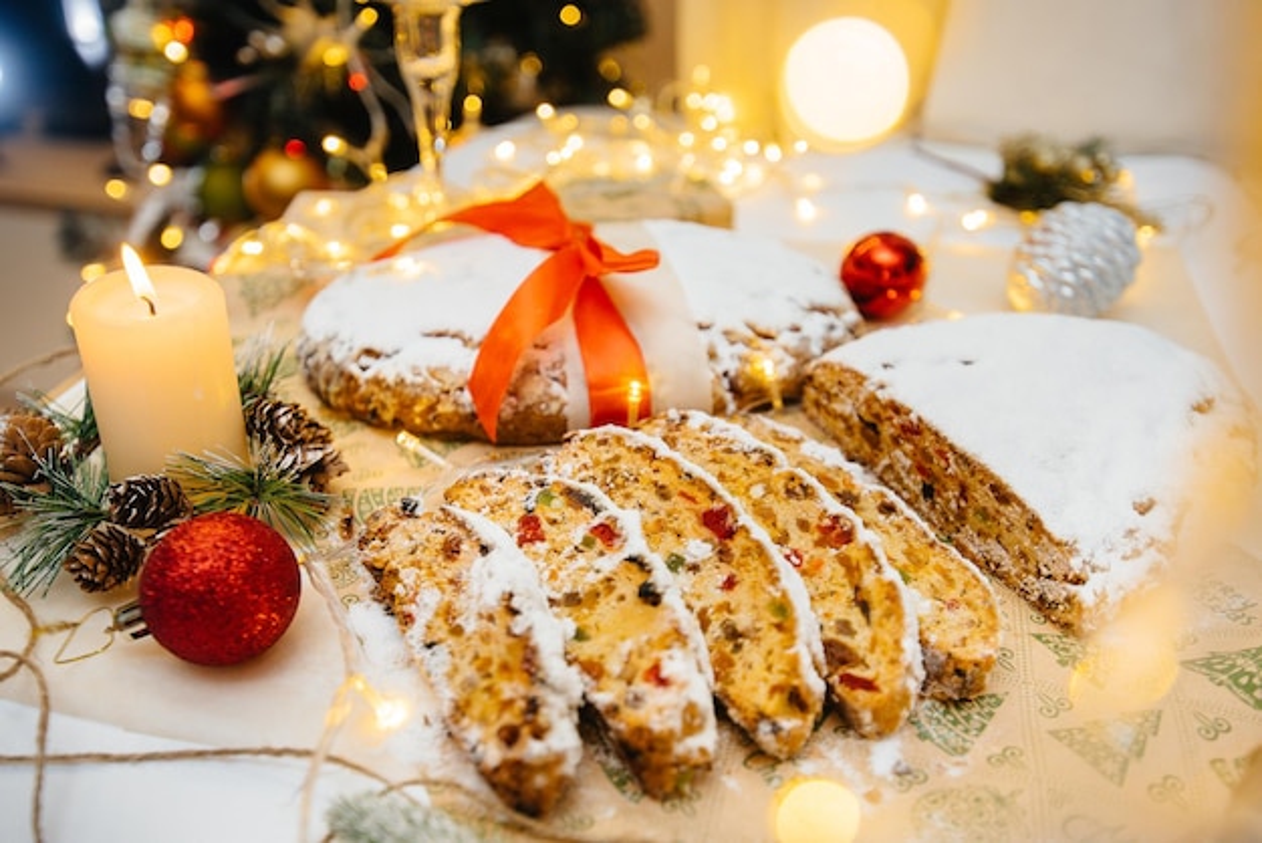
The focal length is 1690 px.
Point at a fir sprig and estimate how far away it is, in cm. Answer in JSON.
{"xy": [255, 489], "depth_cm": 67.1}
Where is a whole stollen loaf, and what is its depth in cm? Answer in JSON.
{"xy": [676, 305], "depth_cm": 76.8}
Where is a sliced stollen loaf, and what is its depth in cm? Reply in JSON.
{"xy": [1047, 446], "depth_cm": 68.4}
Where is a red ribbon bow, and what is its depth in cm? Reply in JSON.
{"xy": [553, 305], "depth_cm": 74.6}
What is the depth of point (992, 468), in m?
0.675
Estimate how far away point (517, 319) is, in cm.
73.5
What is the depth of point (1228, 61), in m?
0.972
